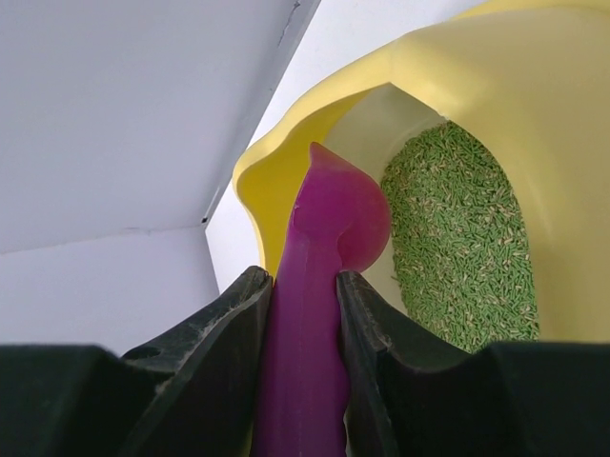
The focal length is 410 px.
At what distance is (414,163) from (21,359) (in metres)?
0.338

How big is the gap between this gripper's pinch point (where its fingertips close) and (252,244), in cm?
60.3

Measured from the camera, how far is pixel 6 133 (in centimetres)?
54.6

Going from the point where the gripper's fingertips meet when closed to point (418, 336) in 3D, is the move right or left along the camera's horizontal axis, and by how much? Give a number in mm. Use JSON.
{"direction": "right", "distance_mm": 24}

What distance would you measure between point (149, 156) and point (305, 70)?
34.2cm

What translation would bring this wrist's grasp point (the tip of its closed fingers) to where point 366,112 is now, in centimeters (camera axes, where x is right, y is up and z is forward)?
(4.6, 10.3, 15.4)

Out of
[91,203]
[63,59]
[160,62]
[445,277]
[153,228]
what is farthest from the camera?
[153,228]

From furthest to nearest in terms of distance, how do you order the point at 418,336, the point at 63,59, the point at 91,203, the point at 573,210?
the point at 91,203
the point at 63,59
the point at 573,210
the point at 418,336

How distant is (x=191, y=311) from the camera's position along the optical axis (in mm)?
1004

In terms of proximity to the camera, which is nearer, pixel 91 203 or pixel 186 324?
pixel 186 324

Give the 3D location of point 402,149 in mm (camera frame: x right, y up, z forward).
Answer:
(85, 69, 355)

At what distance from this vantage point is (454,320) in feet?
1.070

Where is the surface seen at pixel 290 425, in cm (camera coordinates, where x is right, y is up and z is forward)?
(-0.3, -4.6, 9.5)

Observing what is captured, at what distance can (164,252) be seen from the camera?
1.031 meters

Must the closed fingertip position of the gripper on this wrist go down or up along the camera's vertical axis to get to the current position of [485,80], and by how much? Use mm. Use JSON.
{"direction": "up", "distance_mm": 60}

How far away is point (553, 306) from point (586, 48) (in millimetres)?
81

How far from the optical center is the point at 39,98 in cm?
50.7

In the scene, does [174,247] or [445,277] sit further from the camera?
[174,247]

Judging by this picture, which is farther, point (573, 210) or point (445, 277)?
point (445, 277)

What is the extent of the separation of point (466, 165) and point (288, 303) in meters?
0.220

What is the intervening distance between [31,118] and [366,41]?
1.446 feet

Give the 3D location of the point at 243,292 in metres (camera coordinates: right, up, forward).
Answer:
(-0.017, -0.018, 0.113)

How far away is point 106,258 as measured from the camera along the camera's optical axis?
38.19 inches

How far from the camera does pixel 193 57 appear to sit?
0.522 m

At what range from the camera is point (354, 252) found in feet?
0.561

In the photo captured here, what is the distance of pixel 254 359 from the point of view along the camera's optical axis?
3.77 inches

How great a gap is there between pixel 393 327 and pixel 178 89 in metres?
0.558
